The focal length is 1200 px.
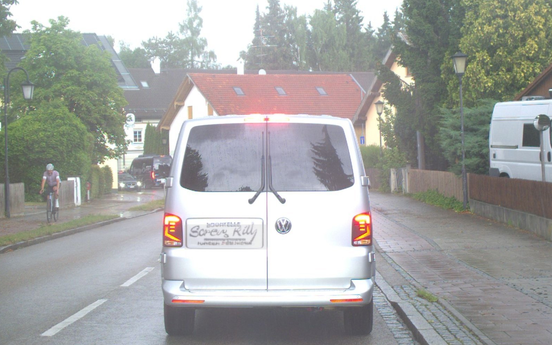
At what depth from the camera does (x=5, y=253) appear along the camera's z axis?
2193 cm

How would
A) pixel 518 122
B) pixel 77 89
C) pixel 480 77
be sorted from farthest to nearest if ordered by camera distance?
pixel 77 89, pixel 480 77, pixel 518 122

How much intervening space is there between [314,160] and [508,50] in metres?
26.1

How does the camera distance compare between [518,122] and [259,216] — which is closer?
[259,216]

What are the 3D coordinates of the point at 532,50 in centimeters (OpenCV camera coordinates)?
(720, -341, 3370)

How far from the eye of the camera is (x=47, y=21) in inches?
2349

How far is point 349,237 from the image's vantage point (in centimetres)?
983

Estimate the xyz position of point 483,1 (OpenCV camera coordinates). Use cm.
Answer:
(638, -522, 3682)

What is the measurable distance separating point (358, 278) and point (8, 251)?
1359cm

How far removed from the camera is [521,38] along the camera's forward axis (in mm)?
34251

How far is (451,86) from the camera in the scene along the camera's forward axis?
38.0 meters

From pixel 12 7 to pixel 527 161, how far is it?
14.2m

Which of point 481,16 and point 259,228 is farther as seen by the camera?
point 481,16

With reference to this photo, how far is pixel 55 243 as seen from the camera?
991 inches

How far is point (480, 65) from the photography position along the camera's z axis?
34.2 meters

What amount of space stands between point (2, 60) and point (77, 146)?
20567mm

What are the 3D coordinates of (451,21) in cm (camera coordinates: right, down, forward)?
(554, -473, 3784)

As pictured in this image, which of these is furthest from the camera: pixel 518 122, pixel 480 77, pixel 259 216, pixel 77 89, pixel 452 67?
pixel 77 89

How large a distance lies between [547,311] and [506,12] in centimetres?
2438

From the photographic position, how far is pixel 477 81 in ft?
112

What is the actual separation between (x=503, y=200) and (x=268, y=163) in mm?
19048

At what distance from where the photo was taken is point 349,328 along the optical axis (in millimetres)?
9776

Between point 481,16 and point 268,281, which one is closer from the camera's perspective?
point 268,281
